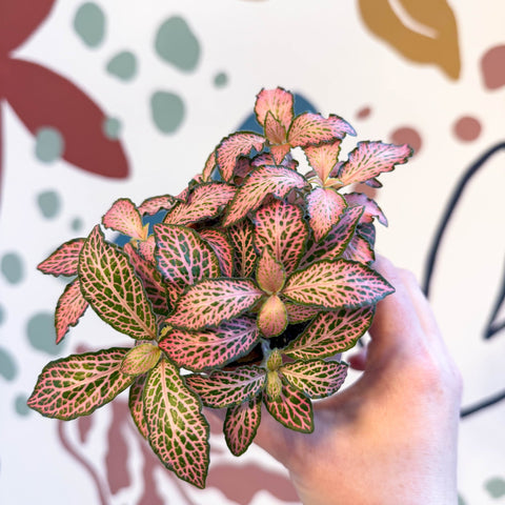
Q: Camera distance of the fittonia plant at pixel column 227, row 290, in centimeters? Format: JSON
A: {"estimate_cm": 26.0}
